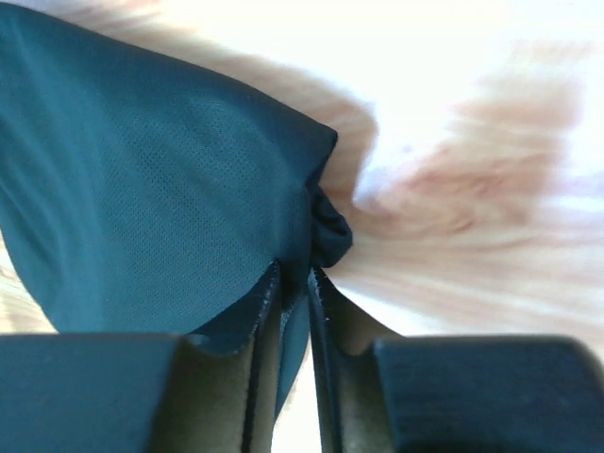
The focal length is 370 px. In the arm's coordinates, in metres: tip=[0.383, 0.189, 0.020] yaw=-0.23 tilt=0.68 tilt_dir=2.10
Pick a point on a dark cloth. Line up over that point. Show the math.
Dark cloth: at (161, 179)
Where the gripper would land: (295, 274)
Offset right in the image: about -0.059 m
Offset up in the image: about 0.034 m
Image right, in the arm's axes = (cos(yaw), sin(yaw)) = (cos(-0.23), sin(-0.23)) = (0.974, -0.228)
Image up, in the arm's axes = (-sin(yaw), cos(yaw)) = (0.228, 0.974)
Move = offset right * image right + offset up * image up = -0.059 * (0.974, -0.228) + 0.034 * (0.228, 0.974) = (-0.050, 0.047) m
Goal = tip + move = (0.383, 0.189) + (-0.050, 0.047) = (0.333, 0.236) m
Length of the move = sqrt((-0.050)^2 + 0.047^2) = 0.069 m
Lined up to begin with (within 0.02 m)? 0.069 >= 0.02, so no
